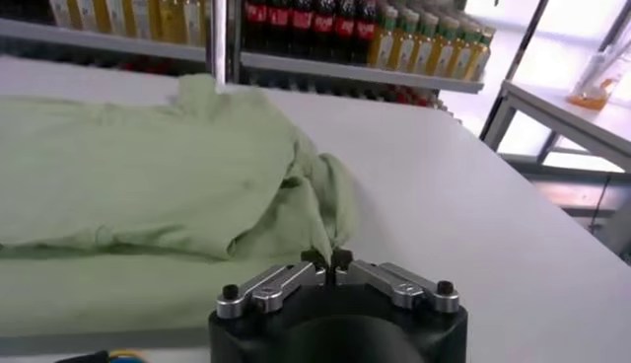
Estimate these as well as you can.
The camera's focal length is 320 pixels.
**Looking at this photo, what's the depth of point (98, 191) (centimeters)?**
About 28.5 centimeters.

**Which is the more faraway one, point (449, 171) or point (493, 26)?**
Point (493, 26).

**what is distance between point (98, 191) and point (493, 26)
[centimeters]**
About 180.1 centimeters.

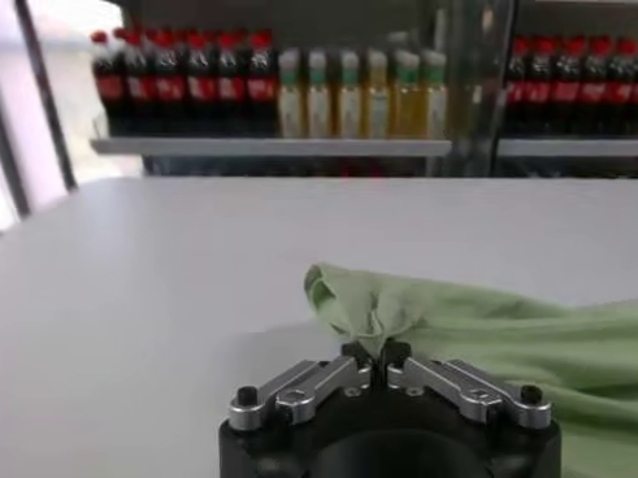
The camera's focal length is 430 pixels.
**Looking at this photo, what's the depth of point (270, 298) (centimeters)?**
About 33.1 centimeters.

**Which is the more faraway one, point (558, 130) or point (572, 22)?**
Point (572, 22).

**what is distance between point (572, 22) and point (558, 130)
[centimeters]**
About 43.5 centimeters.

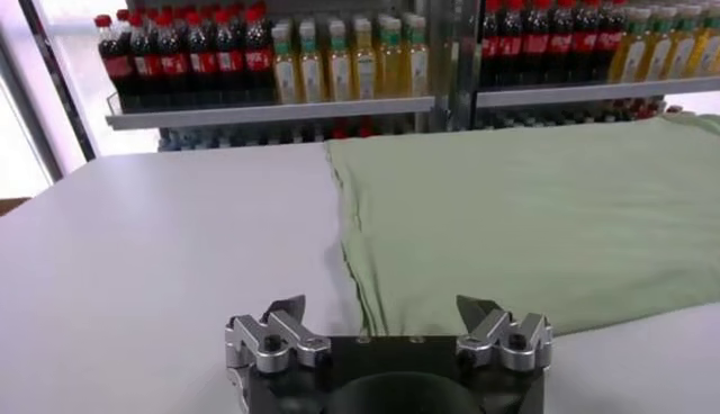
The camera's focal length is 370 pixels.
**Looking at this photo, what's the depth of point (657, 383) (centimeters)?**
About 20.4 centimeters.

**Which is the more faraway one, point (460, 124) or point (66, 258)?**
Point (460, 124).

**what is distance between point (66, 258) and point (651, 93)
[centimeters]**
About 141.6 centimeters.

